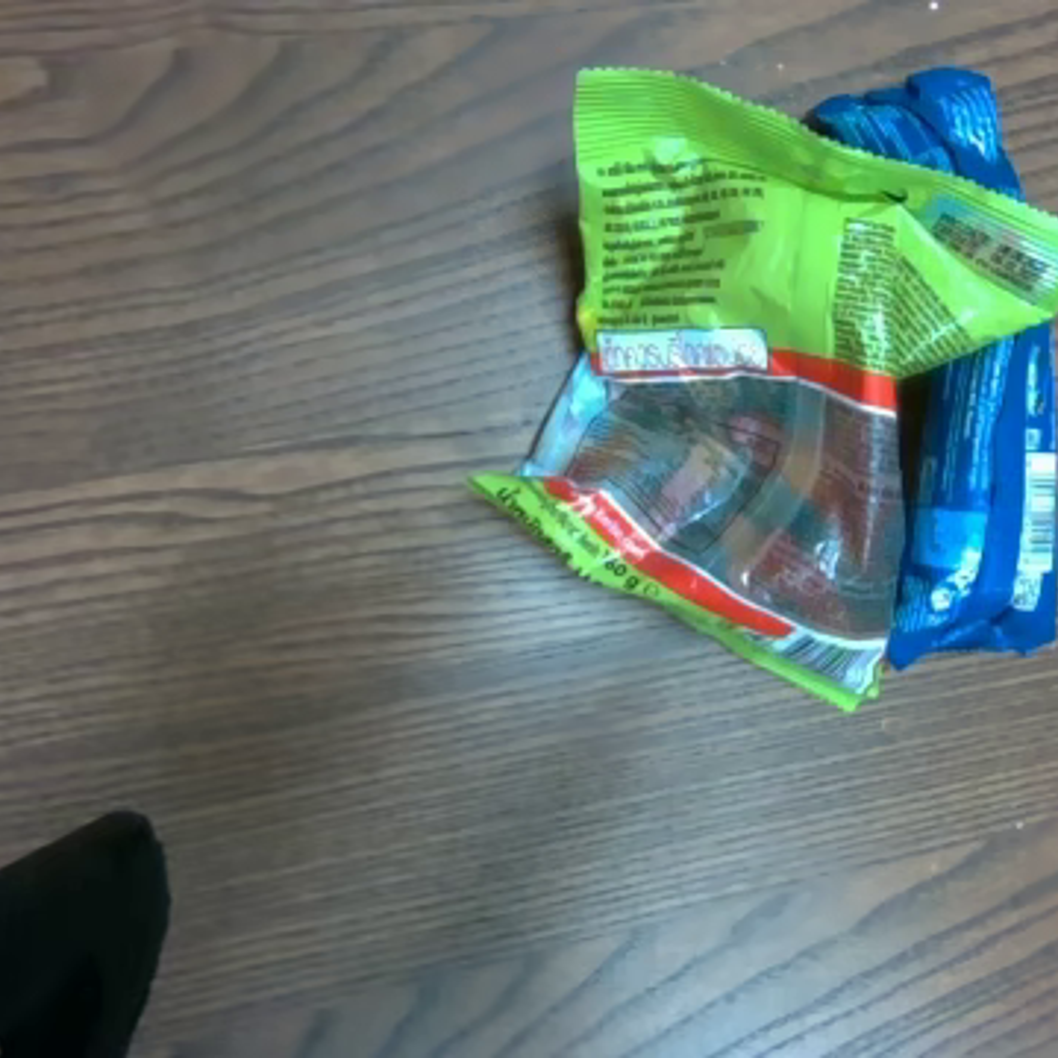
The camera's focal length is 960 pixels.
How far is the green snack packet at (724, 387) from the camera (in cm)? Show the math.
Actual span ≈ 12.8 cm
Opposite edges: (623, 589), (846, 149)
Span in pixels = √((846 − 623)² + (589 − 149)²) = 493 px
Depth = focal length × actual span ÷ span in pixels = 960 × 12.8 ÷ 493 = 24.9 cm
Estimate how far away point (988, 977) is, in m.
0.312
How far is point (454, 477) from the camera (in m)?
0.287
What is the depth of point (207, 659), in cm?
27.3
